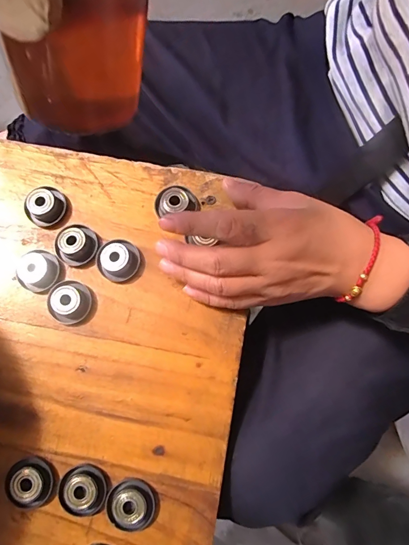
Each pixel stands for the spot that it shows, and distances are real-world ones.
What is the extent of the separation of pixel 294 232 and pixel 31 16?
17.0 cm

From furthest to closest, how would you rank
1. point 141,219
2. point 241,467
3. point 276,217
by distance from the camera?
point 141,219
point 241,467
point 276,217

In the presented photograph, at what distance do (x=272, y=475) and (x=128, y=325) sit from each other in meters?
0.15

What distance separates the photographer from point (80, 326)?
26.3 cm

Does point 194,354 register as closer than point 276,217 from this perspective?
No

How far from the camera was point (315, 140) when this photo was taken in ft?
1.47

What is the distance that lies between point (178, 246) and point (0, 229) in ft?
0.51

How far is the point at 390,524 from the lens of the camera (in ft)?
1.06

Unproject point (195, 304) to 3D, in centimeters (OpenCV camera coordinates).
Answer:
(-0.7, 2.5, 27.0)

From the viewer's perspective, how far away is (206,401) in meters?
0.25

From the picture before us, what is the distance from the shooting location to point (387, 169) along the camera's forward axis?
339 mm

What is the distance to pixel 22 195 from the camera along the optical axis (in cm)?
28.8

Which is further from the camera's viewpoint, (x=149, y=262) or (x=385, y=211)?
(x=385, y=211)

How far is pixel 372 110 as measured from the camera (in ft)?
1.11

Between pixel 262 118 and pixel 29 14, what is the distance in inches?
15.89

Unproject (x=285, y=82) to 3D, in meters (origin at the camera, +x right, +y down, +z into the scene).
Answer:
(0.101, -0.237, 0.463)

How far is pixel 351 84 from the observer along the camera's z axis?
0.35 metres

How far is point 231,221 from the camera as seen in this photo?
0.714 feet

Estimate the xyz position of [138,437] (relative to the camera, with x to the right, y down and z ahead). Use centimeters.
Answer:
(-4.8, 11.9, 24.6)

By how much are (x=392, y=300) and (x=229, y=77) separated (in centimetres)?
36.5

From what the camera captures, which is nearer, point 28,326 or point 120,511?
point 120,511

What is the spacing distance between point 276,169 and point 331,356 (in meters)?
0.26

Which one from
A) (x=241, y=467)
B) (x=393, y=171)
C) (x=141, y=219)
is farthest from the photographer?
(x=393, y=171)
